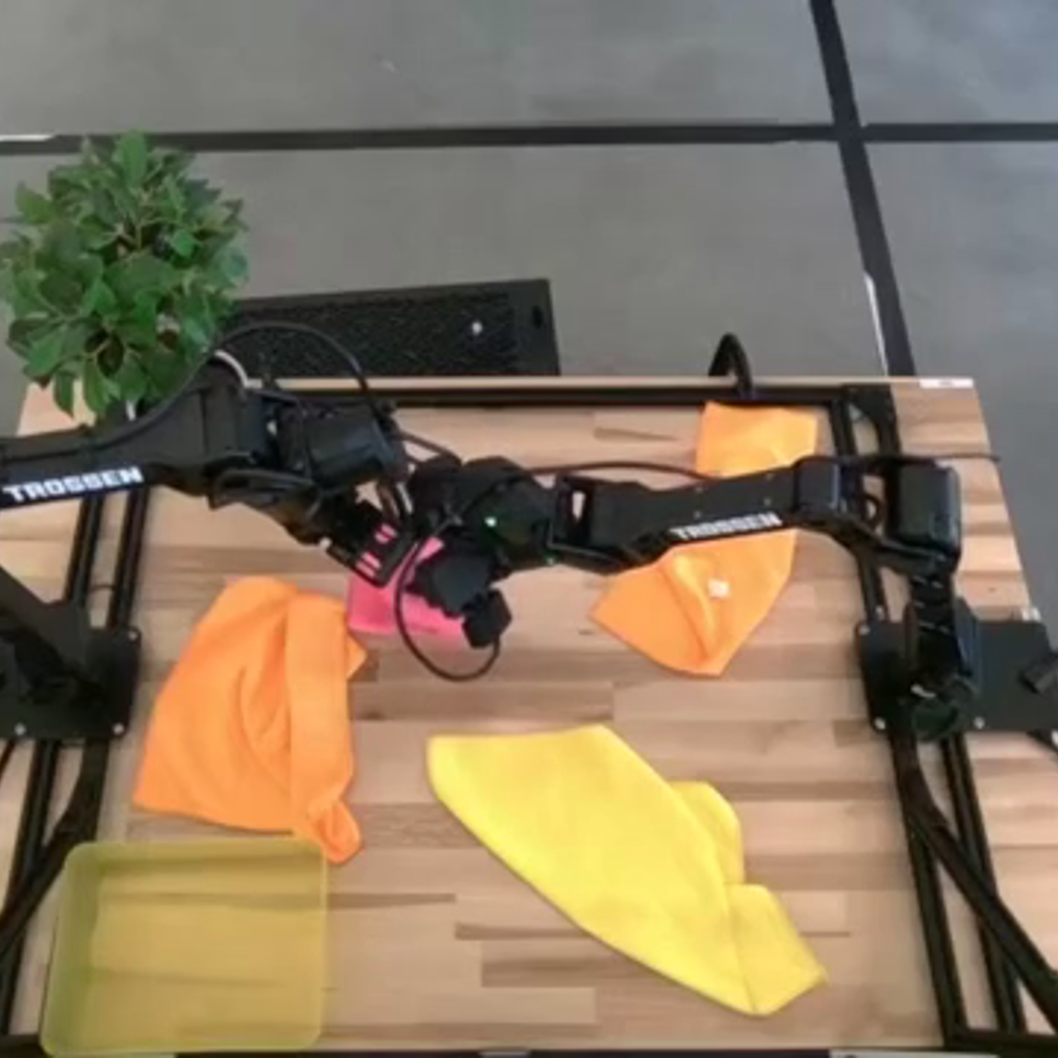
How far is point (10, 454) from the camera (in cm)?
64.8
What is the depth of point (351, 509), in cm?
83.1
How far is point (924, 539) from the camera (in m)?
0.700
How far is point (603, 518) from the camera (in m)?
0.812
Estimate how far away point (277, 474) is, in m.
0.674
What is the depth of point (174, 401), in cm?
67.0
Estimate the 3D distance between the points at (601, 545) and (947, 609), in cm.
31.2
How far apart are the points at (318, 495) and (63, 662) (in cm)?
33.3
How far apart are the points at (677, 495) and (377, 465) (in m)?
0.254
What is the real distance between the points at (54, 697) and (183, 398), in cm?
43.7
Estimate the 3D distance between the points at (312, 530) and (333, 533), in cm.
3.0
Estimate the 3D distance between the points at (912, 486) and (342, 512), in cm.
46.2
